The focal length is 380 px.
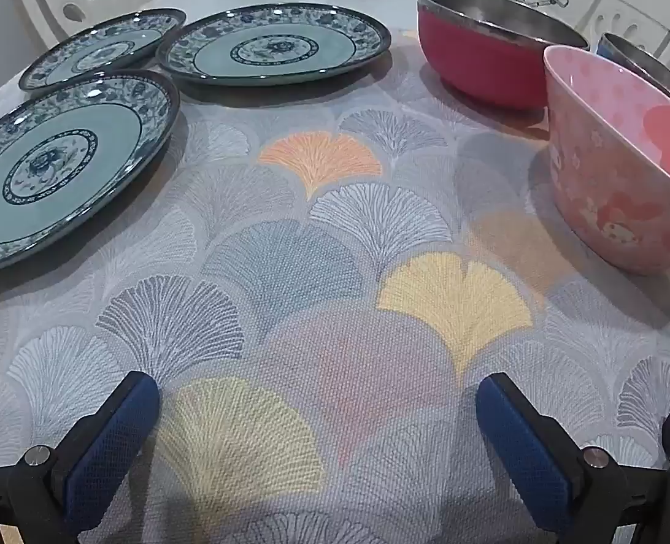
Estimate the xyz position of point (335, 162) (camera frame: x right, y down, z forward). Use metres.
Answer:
(0.000, -0.051, 0.171)

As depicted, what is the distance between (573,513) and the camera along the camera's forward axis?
0.171ft

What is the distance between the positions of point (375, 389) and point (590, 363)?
0.084 m

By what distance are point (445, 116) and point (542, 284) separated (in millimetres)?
120

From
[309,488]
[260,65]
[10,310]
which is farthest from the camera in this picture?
[260,65]

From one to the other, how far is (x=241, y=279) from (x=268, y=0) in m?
0.446

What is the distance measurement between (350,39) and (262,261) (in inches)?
8.82

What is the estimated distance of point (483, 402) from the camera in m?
0.101

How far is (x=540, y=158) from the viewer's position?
0.188 m

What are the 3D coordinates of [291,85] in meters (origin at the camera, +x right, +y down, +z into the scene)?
(-0.026, -0.119, 0.219)

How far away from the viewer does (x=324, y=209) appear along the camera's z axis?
152 millimetres

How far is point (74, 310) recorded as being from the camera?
0.118m

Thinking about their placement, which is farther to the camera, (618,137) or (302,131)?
(302,131)

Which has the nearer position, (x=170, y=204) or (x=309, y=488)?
(x=309, y=488)

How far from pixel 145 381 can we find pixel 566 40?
1.003ft

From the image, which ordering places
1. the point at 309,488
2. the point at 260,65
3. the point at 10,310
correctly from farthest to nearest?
the point at 260,65, the point at 10,310, the point at 309,488

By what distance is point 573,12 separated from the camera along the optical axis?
61.0cm

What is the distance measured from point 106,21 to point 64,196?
308mm

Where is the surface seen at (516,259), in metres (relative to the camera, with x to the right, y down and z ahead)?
(0.074, -0.005, 0.142)

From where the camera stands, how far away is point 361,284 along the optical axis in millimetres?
132

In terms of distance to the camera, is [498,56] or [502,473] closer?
[502,473]

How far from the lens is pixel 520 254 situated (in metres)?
0.144

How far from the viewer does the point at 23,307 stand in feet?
0.381
